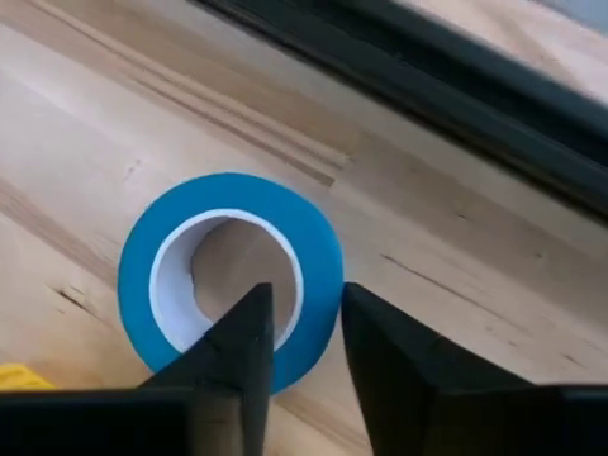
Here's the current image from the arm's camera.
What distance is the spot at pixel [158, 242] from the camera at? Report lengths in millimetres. Approx. 111 millimetres
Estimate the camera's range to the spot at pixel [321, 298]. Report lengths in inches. Approx. 4.2 inches
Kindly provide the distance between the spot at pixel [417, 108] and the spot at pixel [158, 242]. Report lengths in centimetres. Approx. 7.8 centimetres
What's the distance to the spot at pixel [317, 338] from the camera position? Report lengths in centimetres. Approx. 10.6 centimetres
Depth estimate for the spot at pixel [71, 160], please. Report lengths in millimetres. Approx. 136 millimetres
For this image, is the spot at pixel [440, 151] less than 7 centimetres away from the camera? No
